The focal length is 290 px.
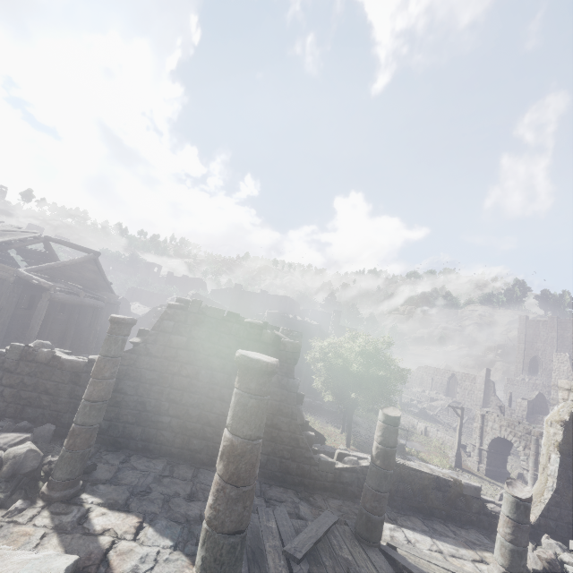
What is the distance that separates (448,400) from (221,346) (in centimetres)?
4830

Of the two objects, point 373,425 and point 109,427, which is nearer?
point 109,427

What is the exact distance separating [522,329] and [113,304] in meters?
71.8

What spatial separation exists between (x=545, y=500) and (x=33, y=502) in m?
14.9

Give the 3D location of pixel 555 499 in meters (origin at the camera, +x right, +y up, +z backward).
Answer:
(9.20, -7.27, -9.80)

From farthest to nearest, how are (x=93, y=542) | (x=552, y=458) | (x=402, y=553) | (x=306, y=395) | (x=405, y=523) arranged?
(x=306, y=395) → (x=552, y=458) → (x=405, y=523) → (x=402, y=553) → (x=93, y=542)

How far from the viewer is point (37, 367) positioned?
8.80 m

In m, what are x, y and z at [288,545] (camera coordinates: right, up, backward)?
(0.05, -5.25, -5.80)

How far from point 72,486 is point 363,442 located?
68.5 feet

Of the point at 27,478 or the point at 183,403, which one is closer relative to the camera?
the point at 27,478

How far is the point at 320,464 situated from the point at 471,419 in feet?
130

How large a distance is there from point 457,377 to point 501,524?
47204 millimetres

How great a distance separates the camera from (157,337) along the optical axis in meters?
9.41

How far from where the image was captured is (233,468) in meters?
3.37

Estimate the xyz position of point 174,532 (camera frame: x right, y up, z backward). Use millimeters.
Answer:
(-2304, -5040, -5875)

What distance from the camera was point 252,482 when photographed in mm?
3434

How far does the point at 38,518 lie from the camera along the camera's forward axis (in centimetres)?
546

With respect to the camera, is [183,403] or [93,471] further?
[183,403]

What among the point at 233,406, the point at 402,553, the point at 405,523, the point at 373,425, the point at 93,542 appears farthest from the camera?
the point at 373,425

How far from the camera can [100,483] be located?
6.86m

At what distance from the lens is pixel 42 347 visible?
8906 millimetres

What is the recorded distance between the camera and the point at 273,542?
6.03 metres

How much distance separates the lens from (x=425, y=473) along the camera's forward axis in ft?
31.5
